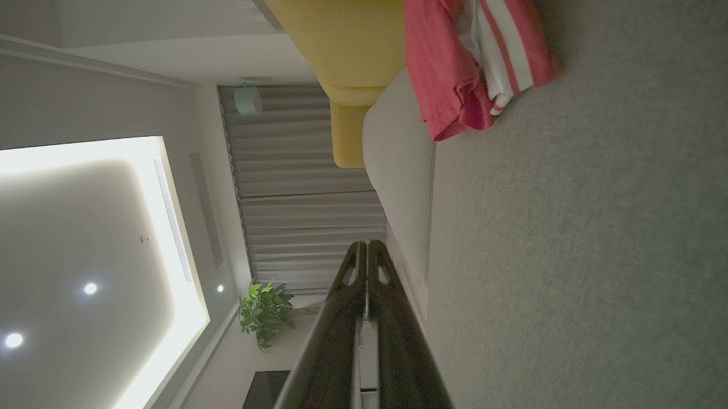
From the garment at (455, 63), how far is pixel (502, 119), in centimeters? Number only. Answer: 6.1
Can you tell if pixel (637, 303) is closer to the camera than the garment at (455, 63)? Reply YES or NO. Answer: YES
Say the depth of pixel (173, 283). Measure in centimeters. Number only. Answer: 283.2
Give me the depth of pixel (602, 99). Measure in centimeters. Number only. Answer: 12.4
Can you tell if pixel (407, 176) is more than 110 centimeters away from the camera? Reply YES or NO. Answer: NO
